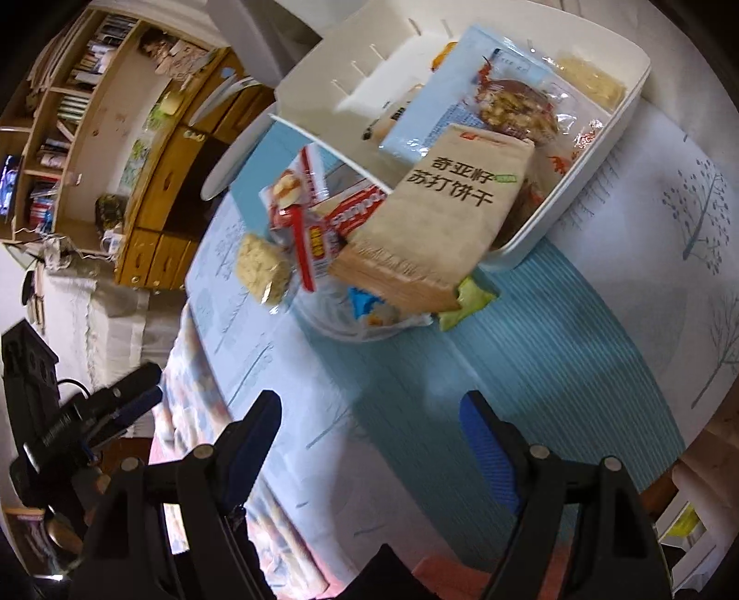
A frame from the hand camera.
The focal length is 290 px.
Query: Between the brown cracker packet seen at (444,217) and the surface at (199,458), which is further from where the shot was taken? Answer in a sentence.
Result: From the camera's viewpoint, the farther of the surface at (199,458) and the brown cracker packet seen at (444,217) is the brown cracker packet seen at (444,217).
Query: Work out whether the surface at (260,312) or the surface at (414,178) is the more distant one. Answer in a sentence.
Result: Of the surface at (260,312) and the surface at (414,178), the one farther from the camera is the surface at (260,312).
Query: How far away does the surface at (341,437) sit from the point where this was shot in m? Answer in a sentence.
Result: The camera sees the surface at (341,437) at a depth of 0.276m.
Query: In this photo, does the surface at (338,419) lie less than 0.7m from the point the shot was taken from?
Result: Yes
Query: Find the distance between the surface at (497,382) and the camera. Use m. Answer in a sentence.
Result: The picture puts the surface at (497,382) at a depth of 0.201m.
